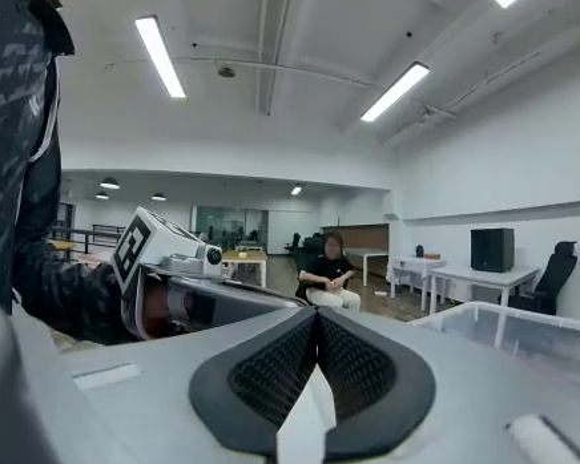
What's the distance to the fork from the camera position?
Not visible
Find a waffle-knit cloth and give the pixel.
No waffle-knit cloth in view
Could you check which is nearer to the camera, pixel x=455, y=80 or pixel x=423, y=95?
Pixel x=455, y=80
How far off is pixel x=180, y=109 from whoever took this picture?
Approx. 299 cm
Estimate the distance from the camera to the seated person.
Approx. 202 cm
